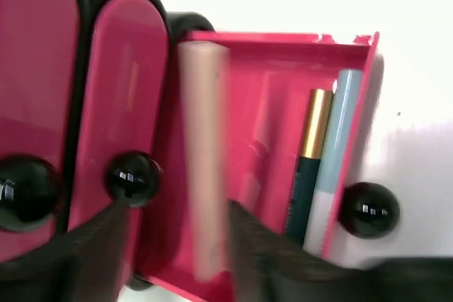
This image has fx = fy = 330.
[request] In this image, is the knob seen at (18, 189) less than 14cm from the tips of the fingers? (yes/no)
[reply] yes
